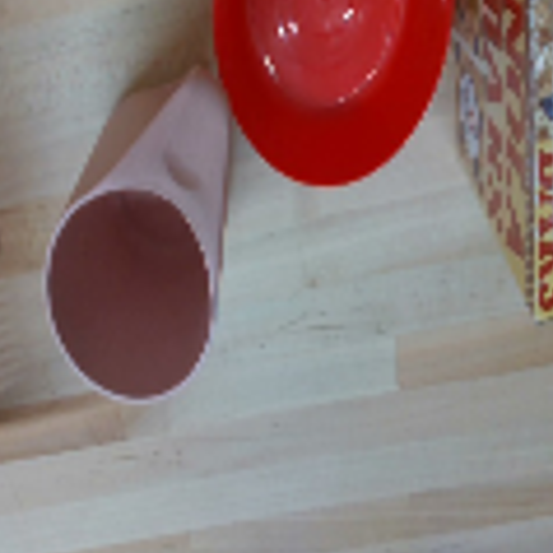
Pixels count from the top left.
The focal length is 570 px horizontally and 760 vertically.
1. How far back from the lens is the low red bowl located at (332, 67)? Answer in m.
0.315 metres.
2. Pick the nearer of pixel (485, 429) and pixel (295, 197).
Pixel (295, 197).
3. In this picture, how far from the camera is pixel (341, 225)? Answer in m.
0.358 metres.
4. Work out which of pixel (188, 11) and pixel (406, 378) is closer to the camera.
Pixel (188, 11).
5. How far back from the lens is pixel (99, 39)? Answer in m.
0.320 metres.
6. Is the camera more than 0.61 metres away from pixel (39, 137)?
No.
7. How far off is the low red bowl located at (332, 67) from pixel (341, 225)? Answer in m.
0.076 metres.
